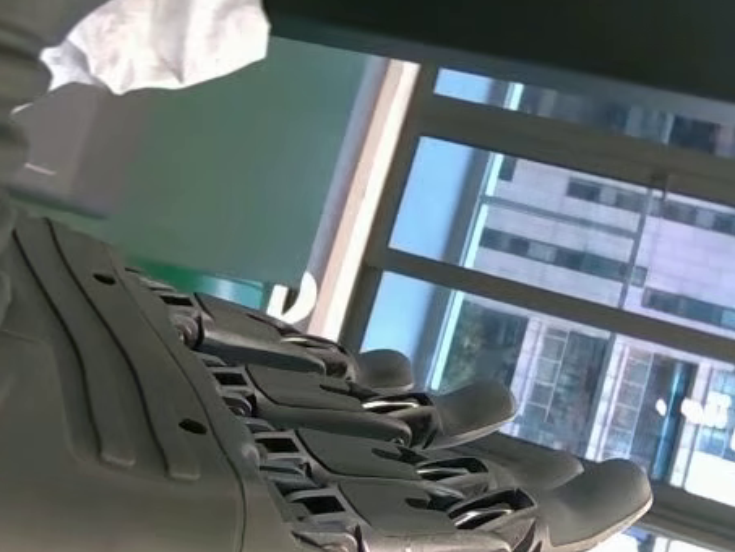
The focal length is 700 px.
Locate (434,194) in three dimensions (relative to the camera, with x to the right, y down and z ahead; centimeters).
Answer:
(23.8, -28.7, 244.6)

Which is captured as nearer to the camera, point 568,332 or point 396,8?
point 396,8

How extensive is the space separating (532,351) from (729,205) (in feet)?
2.644

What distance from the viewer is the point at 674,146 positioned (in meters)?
2.193

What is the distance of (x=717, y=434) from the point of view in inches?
80.76

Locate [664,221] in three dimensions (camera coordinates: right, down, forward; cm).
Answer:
(98.3, -17.9, 219.5)

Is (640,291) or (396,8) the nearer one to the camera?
(396,8)

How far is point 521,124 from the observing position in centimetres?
236.8

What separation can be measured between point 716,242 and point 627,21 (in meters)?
2.010

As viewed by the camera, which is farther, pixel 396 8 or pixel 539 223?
pixel 539 223

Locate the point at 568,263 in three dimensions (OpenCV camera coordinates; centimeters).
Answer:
(67.9, -4.0, 229.4)

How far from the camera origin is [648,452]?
6.969 feet

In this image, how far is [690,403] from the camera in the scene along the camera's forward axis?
209.5cm

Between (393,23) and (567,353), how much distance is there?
1.989 m

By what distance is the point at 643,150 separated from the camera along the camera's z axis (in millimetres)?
2227

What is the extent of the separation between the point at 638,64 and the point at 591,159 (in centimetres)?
201.4

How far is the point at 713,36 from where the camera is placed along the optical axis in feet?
1.181

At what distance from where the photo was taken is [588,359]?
2230 mm

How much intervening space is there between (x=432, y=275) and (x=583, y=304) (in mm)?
527

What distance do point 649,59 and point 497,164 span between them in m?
2.067

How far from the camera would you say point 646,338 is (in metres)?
2.169
